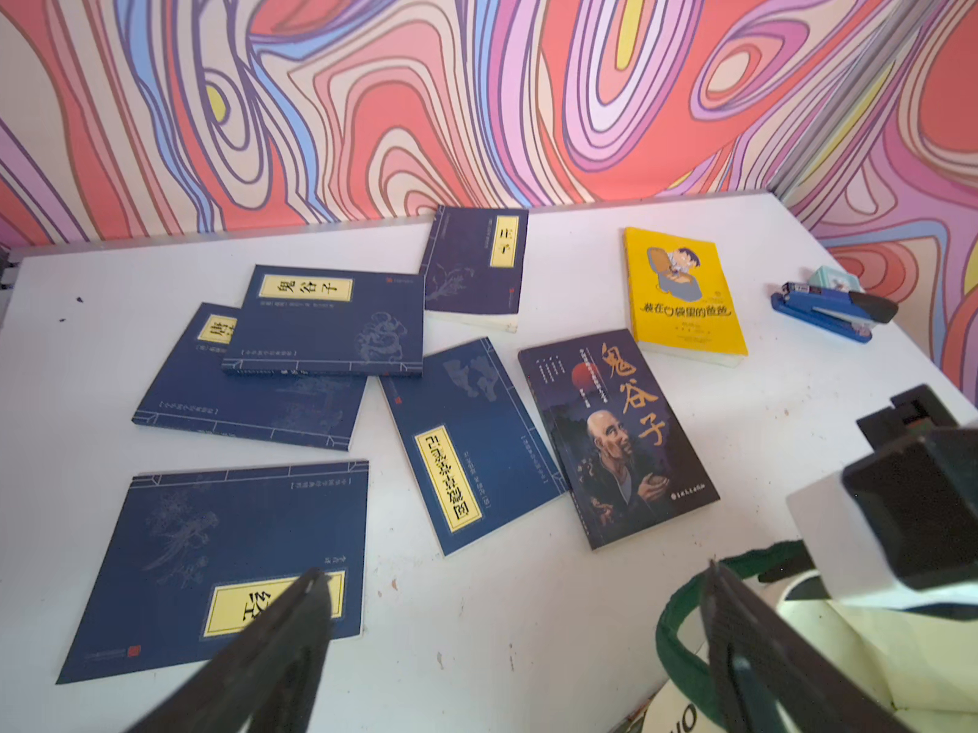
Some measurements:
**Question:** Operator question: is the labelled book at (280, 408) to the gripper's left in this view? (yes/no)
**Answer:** Yes.

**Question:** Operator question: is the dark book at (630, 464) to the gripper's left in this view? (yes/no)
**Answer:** No.

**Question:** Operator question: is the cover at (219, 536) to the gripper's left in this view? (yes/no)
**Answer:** Yes.

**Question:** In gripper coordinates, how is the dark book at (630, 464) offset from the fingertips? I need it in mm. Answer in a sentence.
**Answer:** Go 124 mm to the right, 197 mm down and 275 mm forward.

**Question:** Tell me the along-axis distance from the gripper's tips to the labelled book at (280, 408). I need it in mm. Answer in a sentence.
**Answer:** The gripper's remaining advance to be level with the labelled book at (280, 408) is 266 mm.

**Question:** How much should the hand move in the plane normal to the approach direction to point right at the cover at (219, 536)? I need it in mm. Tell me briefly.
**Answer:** Move 236 mm to the left and 180 mm down.

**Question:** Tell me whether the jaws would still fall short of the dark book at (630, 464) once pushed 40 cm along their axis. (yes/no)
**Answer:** No.

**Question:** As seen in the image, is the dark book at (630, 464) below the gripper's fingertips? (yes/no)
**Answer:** No.

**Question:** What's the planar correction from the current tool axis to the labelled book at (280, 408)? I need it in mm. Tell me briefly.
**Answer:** Go 220 mm to the left and 126 mm down.

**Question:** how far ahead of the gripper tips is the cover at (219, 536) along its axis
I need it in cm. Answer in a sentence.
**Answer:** Projected onto the approach axis, the distance from the fingertips to the cover at (219, 536) comes to 17.3 cm.

